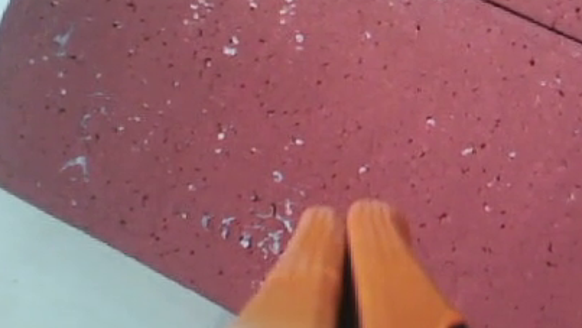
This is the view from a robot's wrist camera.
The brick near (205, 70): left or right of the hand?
left
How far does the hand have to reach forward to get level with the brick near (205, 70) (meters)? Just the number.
0.111
